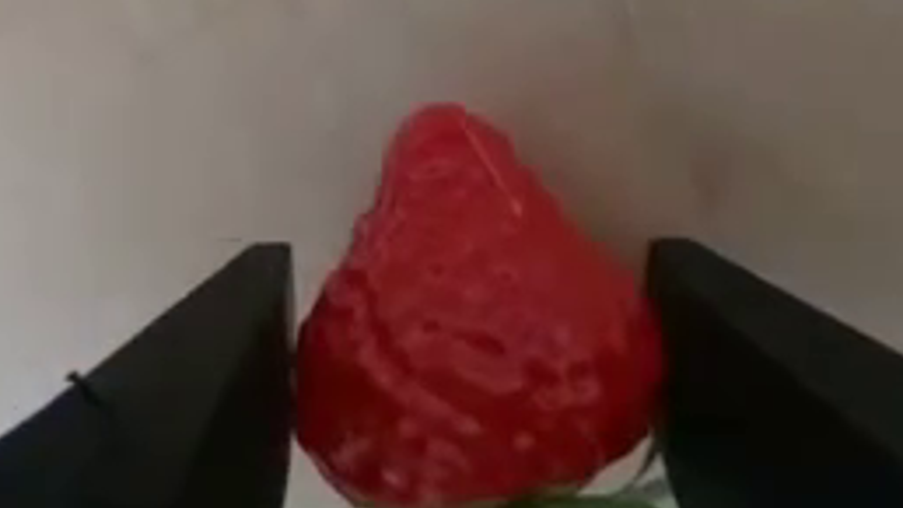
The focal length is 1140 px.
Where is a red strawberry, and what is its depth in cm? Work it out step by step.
Location: (481, 352)
Opposite edges: (323, 465), (575, 232)
Size in the image = √((575 − 323)² + (465 − 232)²) = 343 px
Real size ≈ 2.8 cm
Depth = focal length × real size ÷ size in the image = 1140 × 2.8 ÷ 343 = 9.3 cm
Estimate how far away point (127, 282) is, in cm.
13.3
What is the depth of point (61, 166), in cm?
13.1
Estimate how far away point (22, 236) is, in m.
0.136
